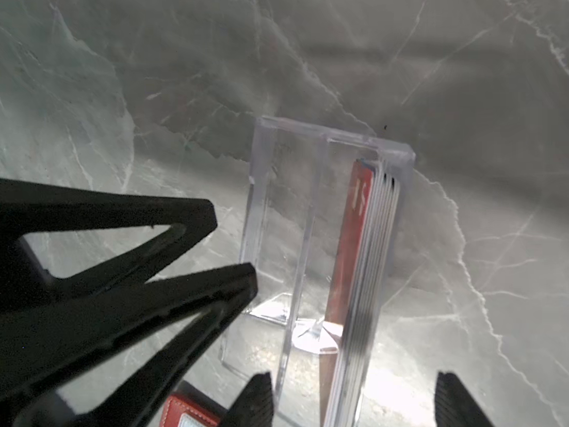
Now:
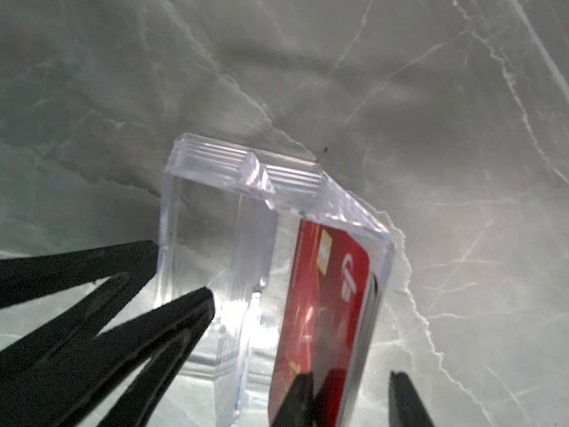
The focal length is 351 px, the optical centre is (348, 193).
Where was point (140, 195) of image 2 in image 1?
[245, 168]
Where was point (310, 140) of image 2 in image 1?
[372, 119]
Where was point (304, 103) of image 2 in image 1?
[368, 88]
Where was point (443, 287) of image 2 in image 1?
[500, 262]
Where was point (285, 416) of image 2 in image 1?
on the gripper
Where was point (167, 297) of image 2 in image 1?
[256, 250]
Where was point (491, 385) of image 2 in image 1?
[562, 383]
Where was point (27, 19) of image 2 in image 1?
[191, 47]
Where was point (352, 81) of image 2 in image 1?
[408, 68]
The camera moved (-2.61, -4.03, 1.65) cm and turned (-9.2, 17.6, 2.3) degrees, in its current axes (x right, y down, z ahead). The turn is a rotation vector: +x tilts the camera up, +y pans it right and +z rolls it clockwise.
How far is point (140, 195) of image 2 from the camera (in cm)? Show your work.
Same point in image 1: (245, 168)
Lens distortion: small
Without the rotation = (245, 168) rotated by (9.2, -17.6, -2.3) degrees = (104, 108)
Parallax in y = 108 - 195 = -87 px
Pixels from centre = 108 - 193 = -85 px
Depth = (focal length · move down - pixels from centre · move ahead) / parallax = (351 · (-4.03) - (-85) · 1.65) / (-87) = (-1414.53 - (-140.25)) / (-87) = -1274.28 / (-87) = 14.6 cm
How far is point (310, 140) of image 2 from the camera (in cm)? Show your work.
Same point in image 1: (372, 119)
Lens distortion: small
Without the rotation = (372, 119) rotated by (9.2, -17.6, -2.3) degrees = (256, 55)
Parallax in y = 55 - 140 = -85 px
Pixels from centre = 55 - 193 = -138 px
Depth = (focal length · move down - pixels from centre · move ahead) / parallax = (351 · (-4.03) - (-138) · 1.65) / (-85) = (-1414.53 - (-227.7)) / (-85) = -1186.83 / (-85) = 14.0 cm
